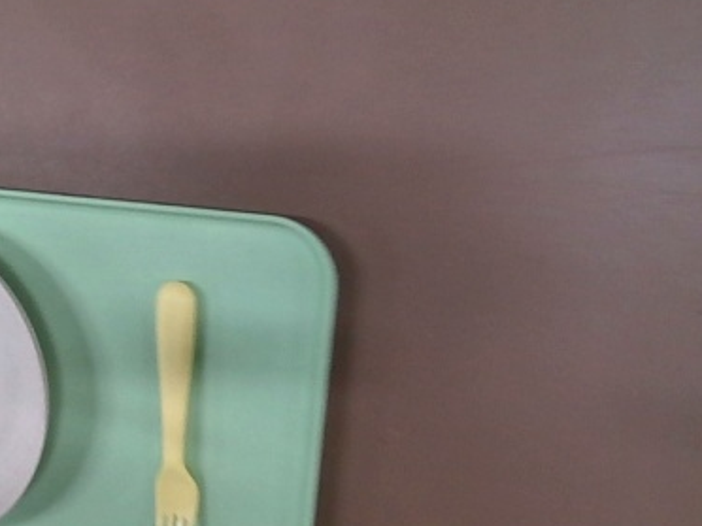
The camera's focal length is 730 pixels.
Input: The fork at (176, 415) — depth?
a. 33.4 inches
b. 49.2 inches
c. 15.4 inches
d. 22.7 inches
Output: c.
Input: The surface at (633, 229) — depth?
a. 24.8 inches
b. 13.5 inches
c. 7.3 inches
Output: b.
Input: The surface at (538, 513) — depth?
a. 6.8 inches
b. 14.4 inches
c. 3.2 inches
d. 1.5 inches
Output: b.
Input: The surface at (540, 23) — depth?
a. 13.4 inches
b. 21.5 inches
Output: a.
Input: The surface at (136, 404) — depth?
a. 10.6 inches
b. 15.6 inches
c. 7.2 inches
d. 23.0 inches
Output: b.
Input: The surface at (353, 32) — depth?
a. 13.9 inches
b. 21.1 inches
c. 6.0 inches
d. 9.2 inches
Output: a.
